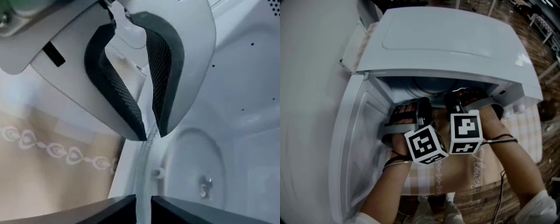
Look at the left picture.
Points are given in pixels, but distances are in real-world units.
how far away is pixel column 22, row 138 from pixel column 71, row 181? Around 2.6 inches
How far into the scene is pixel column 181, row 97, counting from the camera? Around 4.0 inches
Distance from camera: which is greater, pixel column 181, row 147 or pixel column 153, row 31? Pixel column 181, row 147
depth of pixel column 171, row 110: Around 4.2 inches
